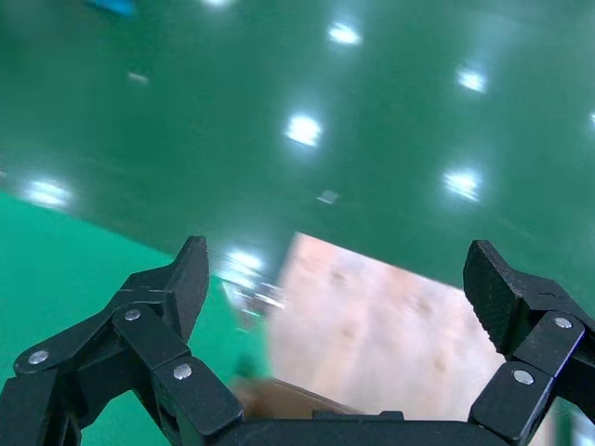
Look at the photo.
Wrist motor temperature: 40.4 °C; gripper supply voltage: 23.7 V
Which is further off, the wooden board @ [364, 324] or the spot at pixel [501, 212]?
The spot at pixel [501, 212]
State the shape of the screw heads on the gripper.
The screw heads are round.
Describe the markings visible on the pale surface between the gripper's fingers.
It has a faint wood-like grain with blurry, slightly darker tan spots.
Which is farther out, the spot at pixel [355, 390] or the spot at pixel [311, 108]?
The spot at pixel [311, 108]
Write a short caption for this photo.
A robot gripper's black fingers reach over a glossy green floor and a pale wooden surface.
Is the spot at pixel [354, 133] more distant from the camera than 130 centimetres?
Nope
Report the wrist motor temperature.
The wrist motor temperature is 40.4 °C.
Is it more than 30 centimetres from the camera to the spot at pixel [2, 80]?
Yep
